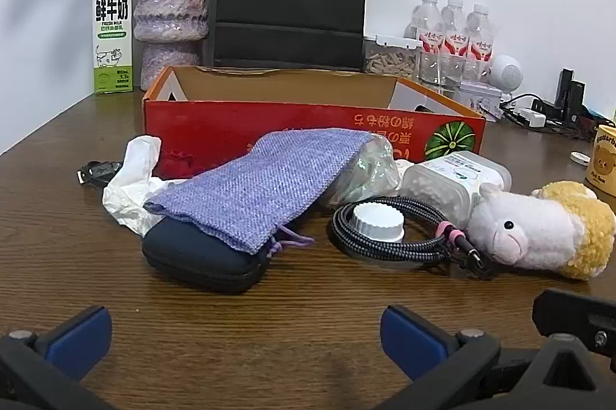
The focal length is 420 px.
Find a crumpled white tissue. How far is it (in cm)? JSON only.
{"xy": [132, 183], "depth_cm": 29.3}
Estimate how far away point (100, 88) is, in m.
0.729
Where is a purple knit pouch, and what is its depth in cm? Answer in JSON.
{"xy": [251, 189], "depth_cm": 25.9}
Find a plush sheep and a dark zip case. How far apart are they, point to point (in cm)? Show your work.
Plush sheep: at (540, 228), depth ≈ 23.3 cm
Dark zip case: at (200, 257), depth ≈ 22.4 cm
Difference across the image ≈ 22.1 cm
Depth difference = 23.3 - 22.4 = 0.9 cm
Distance = √(difference across the image² + depth difference²) = √(22.1² + 0.9²) = 22.1 cm
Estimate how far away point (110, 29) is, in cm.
68.7
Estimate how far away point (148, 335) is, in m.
0.203
